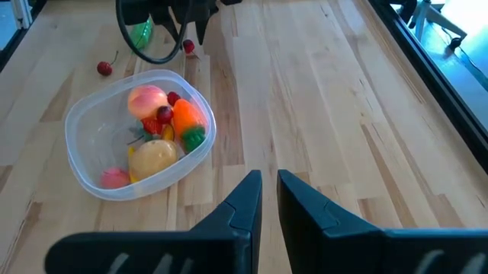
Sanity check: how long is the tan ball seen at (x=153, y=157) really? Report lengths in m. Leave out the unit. 0.058
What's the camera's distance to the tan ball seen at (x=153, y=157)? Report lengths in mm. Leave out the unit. 285
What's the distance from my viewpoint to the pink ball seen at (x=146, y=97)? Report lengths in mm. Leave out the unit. 334
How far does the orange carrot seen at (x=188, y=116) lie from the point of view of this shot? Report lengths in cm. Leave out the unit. 33.0
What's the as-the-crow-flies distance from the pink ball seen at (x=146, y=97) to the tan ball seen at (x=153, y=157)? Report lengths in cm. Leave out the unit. 9.5
